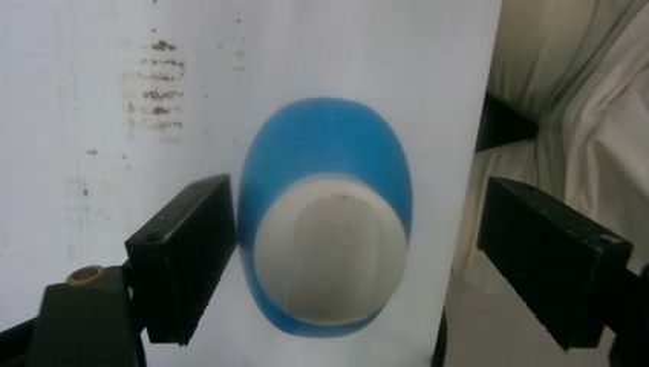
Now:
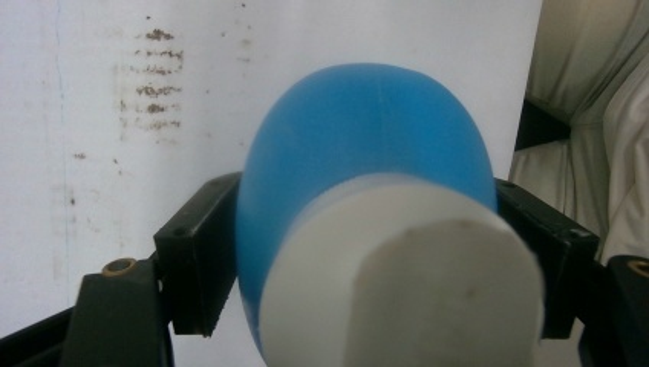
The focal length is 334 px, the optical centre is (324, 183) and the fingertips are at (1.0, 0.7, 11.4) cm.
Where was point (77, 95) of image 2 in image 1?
[90, 98]
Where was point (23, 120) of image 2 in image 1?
[41, 119]
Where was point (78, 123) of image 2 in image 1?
[91, 122]
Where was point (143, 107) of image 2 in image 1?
[149, 109]
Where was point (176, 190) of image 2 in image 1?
[178, 183]
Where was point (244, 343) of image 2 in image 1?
[238, 318]
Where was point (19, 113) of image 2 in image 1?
[37, 114]
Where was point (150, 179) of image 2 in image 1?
[155, 173]
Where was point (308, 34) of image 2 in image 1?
[295, 47]
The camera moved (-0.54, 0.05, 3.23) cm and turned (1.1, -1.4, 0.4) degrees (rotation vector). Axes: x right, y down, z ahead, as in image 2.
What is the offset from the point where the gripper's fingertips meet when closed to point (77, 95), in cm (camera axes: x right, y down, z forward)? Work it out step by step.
Same point in image 1: (90, 98)
Lens distortion: small
With the camera's turn undone = (90, 98) rotated by (-1.1, 1.4, -0.4) degrees = (102, 108)
Disparity in x = 102 - 77 = 25 px
Pixels from centre = 102 - 324 = -222 px
Depth = (focal length * move right - pixels from centre * move ahead) / disparity = (334 * (-0.54) - (-222) * 3.23) / 25 = (-180.36 - (-717.06)) / 25 = 536.7 / 25 = 21.5 cm
Right of the camera ~ -16.2 cm
Down from the camera ~ -5.8 cm
Offset = (right, down, depth) - fingertips = (-16.2, -5.8, 21.5) - (1.0, 0.7, 11.4) = (-17.2, -6.5, 10.1) cm
Is that point where the fingertips would close? no
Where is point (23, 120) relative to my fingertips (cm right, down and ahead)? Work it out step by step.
Same point in image 1: (41, 119)
Lens distortion: small
With the camera's turn undone = (41, 119) rotated by (-1.1, 1.4, -0.4) degrees = (55, 129)
Disparity in x = 55 - 23 = 32 px
Pixels from centre = 55 - 324 = -269 px
Depth = (focal length * move right - pixels from centre * move ahead) / disparity = (334 * (-0.54) - (-269) * 3.23) / 32 = (-180.36 - (-868.87)) / 32 = 688.51 / 32 = 21.5 cm
Right of the camera ~ -19.6 cm
Down from the camera ~ -4.2 cm
Offset = (right, down, depth) - fingertips = (-19.6, -4.2, 21.5) - (1.0, 0.7, 11.4) = (-20.6, -4.9, 10.1) cm
Is that point where the fingertips would close? no
